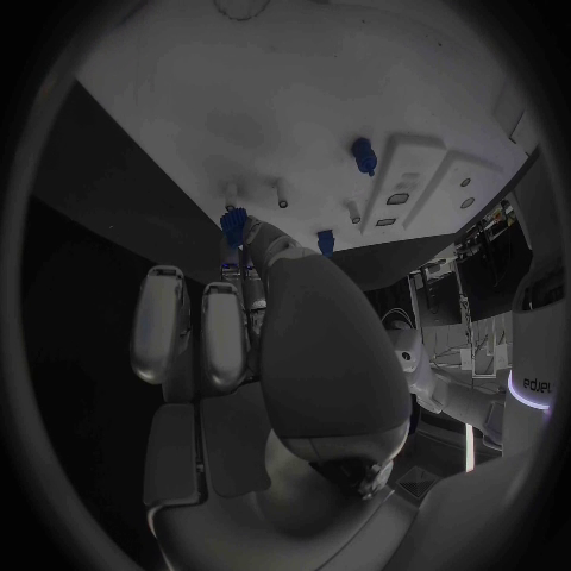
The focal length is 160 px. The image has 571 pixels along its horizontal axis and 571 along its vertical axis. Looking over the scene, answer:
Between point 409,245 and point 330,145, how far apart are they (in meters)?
0.261

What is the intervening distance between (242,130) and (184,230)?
122 mm

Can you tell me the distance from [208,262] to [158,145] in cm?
18.4

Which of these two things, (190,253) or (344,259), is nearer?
(190,253)

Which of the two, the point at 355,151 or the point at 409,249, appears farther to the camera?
the point at 409,249

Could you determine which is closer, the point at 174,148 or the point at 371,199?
the point at 174,148

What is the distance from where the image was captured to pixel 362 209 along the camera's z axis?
153mm

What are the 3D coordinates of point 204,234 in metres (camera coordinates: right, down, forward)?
(-0.093, -0.048, 0.174)

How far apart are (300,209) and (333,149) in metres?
0.064

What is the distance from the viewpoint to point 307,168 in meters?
0.108

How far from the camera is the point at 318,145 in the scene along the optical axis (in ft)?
0.297

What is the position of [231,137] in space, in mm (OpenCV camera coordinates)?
(-31, -73, 80)

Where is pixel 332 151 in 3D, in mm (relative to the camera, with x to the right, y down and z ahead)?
(35, -76, 95)

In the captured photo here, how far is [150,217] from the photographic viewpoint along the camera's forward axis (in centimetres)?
12.5

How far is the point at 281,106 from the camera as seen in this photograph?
0.067 metres

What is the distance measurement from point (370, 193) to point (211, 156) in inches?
5.48

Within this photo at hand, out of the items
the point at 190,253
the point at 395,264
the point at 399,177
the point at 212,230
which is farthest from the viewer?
the point at 395,264

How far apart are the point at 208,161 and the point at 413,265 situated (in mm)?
515

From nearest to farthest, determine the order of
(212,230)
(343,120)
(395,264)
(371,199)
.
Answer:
(343,120) < (371,199) < (212,230) < (395,264)

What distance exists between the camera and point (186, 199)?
119 millimetres

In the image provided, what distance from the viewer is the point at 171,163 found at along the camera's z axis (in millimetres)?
84

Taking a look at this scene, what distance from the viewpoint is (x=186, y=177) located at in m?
0.098

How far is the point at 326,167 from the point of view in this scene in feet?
0.350
